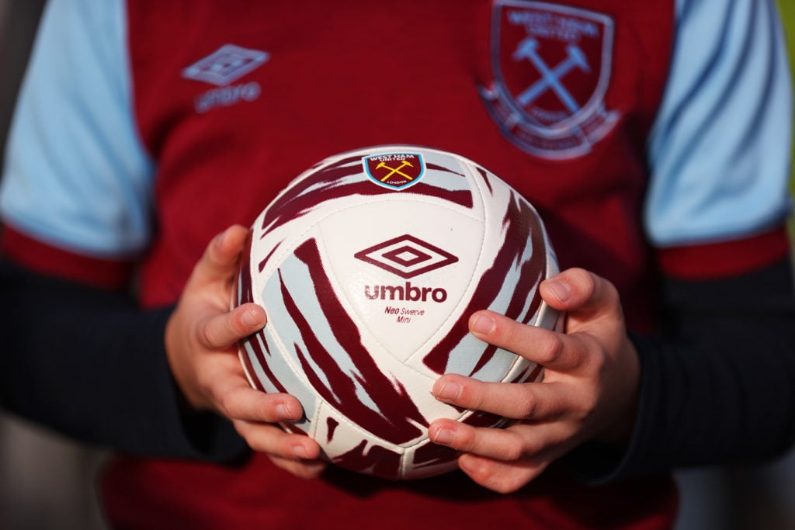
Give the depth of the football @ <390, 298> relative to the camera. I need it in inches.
It's about 22.5 inches away.
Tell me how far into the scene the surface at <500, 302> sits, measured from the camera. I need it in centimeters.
Somewhere near 58.1 centimeters.
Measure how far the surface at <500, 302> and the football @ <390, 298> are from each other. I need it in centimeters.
approx 5.0 centimeters
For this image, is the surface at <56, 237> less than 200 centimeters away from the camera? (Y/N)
Y
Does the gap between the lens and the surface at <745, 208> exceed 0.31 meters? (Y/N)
Y
